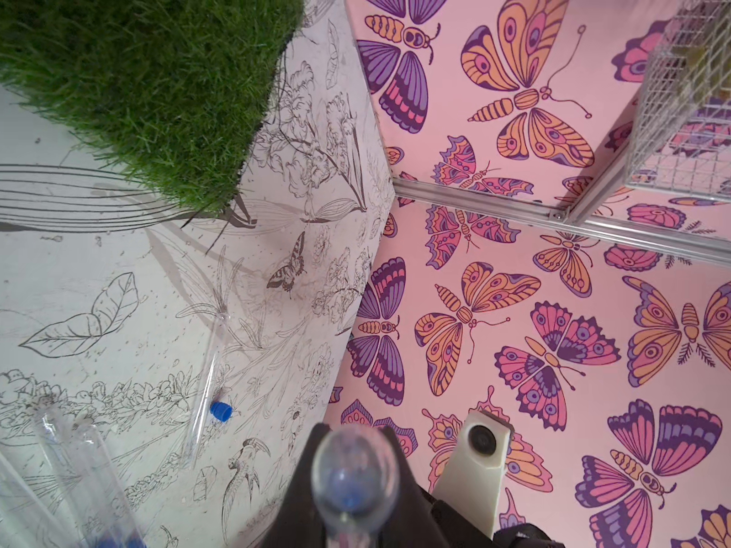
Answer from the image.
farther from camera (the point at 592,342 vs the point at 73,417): The point at 592,342
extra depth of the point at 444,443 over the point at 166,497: 36.6 cm
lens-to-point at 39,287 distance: 16.6 cm
